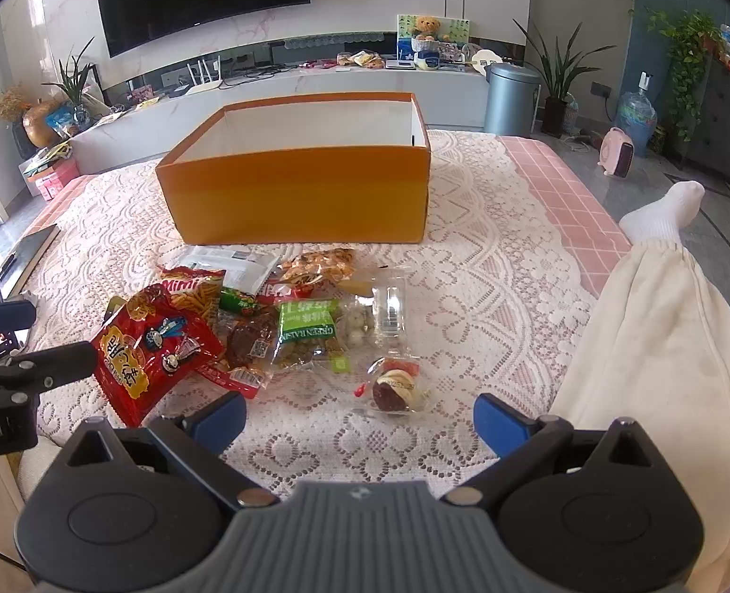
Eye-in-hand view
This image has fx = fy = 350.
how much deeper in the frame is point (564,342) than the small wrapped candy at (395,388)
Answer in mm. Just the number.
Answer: 57
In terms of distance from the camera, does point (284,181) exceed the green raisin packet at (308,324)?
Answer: Yes
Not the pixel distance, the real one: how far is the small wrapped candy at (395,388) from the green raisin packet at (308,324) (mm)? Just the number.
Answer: 80
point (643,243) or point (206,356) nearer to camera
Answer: point (206,356)
